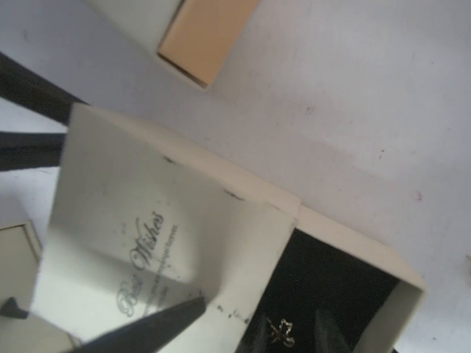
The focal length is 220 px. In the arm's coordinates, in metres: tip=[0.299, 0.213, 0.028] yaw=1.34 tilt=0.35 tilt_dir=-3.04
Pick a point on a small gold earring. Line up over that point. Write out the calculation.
Small gold earring: pixel (281, 333)
Going straight down, the gripper lands at: (281, 301)
Offset right in the image ≈ 0.001 m
Offset up in the image ≈ -0.016 m
Image right, in the arm's axes = (cos(yaw), sin(yaw)) = (cos(1.34), sin(1.34)) = (0.229, 0.973)
Image up, in the arm's axes = (-sin(yaw), cos(yaw)) = (-0.973, 0.229)
Move = offset right * image right + offset up * image up = 0.001 * (0.229, 0.973) + (-0.016) * (-0.973, 0.229) = (0.016, -0.003) m
Target = tip + move = (0.299, 0.213) + (0.016, -0.003) = (0.315, 0.210) m
Length of the move = sqrt(0.016^2 + (-0.003)^2) = 0.016 m
Lined up before the move (within 0.02 m)? 0.016 < 0.02, so yes
